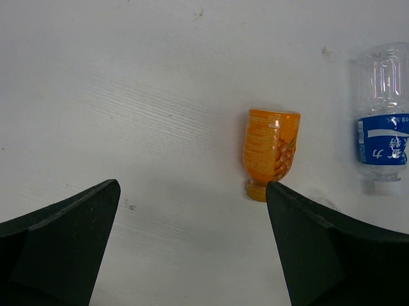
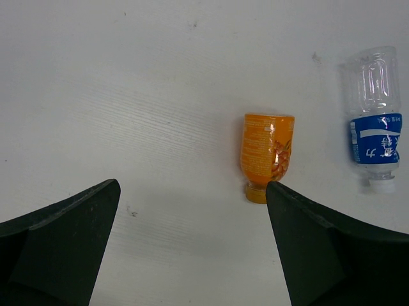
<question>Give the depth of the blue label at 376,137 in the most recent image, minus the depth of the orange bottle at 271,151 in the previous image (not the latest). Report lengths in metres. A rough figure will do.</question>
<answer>0.05 meters.</answer>
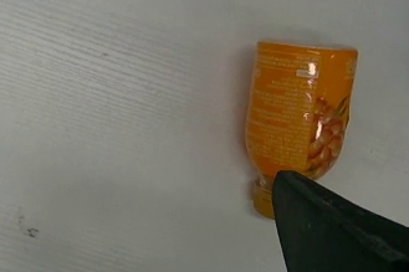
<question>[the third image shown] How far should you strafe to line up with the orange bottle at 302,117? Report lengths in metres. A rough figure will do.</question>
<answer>Right: 0.10 meters.</answer>
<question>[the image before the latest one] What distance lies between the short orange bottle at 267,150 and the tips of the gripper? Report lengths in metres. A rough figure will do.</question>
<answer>0.17 meters.</answer>
